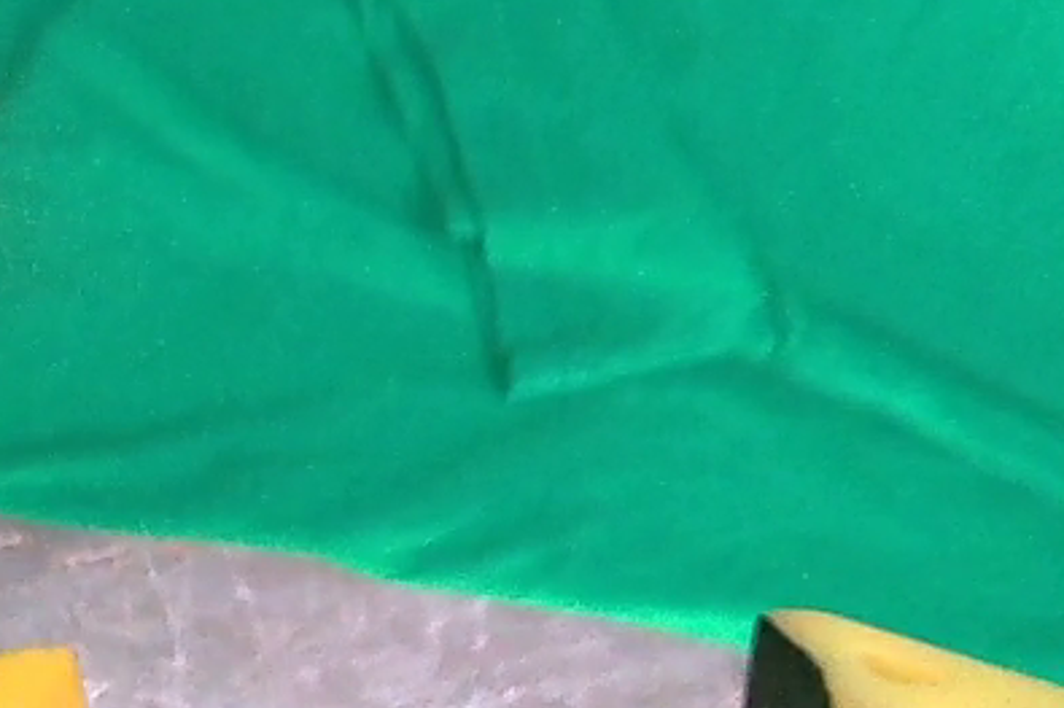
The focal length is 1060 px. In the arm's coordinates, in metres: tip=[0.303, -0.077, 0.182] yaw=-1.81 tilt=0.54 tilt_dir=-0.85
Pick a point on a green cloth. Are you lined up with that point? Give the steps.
Green cloth: at (593, 122)
Spot straight below the gripper: (194, 419)
Offset right in the picture ≈ 0.103 m
Offset up in the picture ≈ 0.072 m
Picture right, in the arm's axes = (cos(yaw), sin(yaw)) = (cos(-1.81), sin(-1.81)) = (-0.237, -0.972)
Picture up, in the arm's axes = (-sin(yaw), cos(yaw)) = (0.972, -0.237)
Move = offset right · picture right + offset up · picture up = 0.103 · (-0.237, -0.972) + 0.072 · (0.972, -0.237) = (0.046, -0.117) m
Goal = tip + move = (0.303, -0.077) + (0.046, -0.117) = (0.349, -0.194) m
Distance to move = √(0.046² + (-0.117)²) = 0.126 m
Lined up (within 0.02 m)? 0.126 ≥ 0.02, so no
